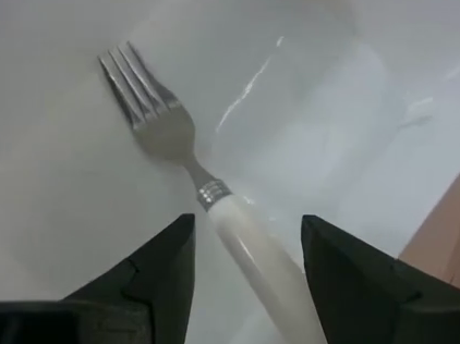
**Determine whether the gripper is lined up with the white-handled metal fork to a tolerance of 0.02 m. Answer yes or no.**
No

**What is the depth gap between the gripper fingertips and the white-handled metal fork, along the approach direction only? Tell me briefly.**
The white-handled metal fork is 0.053 m ahead.

